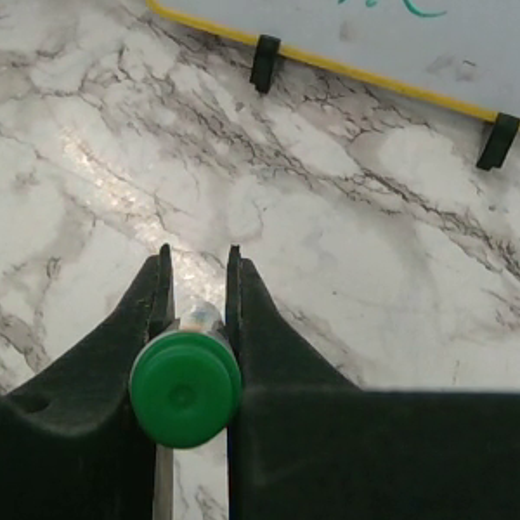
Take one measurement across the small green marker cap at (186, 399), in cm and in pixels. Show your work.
Actual size ≈ 1.2 cm
Edge pixels: (186, 331), (186, 448)
Apparent size = 448 - 331 = 117 px
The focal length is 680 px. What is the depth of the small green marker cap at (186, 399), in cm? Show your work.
Distance = focal length · actual size / apparent size = 680 · 1.2 / 117 = 7.0 cm
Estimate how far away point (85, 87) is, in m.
0.448
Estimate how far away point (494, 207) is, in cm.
39.7
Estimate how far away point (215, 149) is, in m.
0.423
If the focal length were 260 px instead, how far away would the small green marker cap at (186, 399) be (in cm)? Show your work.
Distance = focal length · actual size / apparent size = 260 · 1.2 / 117 = 2.7 cm
